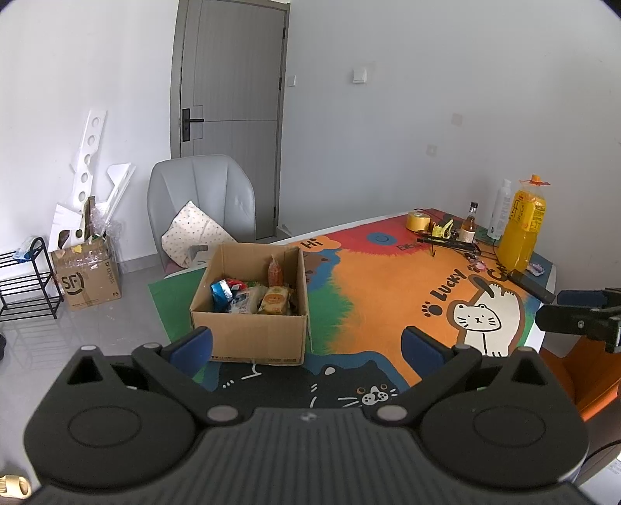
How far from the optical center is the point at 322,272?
0.662m

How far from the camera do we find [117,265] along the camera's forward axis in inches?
70.40

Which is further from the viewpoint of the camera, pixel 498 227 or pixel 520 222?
pixel 498 227

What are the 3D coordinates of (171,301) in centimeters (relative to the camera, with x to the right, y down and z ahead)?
(-26.6, 8.1, 51.8)

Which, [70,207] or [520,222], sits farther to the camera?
[70,207]

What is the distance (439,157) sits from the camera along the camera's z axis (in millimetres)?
1180

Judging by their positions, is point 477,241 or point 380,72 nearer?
point 477,241

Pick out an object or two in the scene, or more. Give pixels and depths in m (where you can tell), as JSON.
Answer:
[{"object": "large orange drink bottle", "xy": [522, 229], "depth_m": 0.662}, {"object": "small brown bottle", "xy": [470, 225], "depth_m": 0.837}, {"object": "open cardboard box", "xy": [248, 330], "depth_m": 0.362}, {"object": "shoe rack", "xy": [23, 284]}, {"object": "colourful cat mat", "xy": [388, 295], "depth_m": 0.587}, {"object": "upright orange bottle-shaped pack", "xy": [275, 272], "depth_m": 0.518}]

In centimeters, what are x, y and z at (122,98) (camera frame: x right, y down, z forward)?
(-118.0, -103.0, 134.9)

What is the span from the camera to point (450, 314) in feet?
1.766

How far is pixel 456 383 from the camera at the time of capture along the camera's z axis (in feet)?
0.230

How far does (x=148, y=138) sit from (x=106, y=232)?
0.672 meters

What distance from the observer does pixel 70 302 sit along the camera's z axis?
1.374 metres

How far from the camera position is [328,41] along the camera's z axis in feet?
4.879

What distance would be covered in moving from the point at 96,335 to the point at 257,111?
1.894m

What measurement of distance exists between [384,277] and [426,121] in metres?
0.957

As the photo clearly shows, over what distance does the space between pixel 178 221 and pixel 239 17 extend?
1676 millimetres

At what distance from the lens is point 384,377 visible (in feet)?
1.295
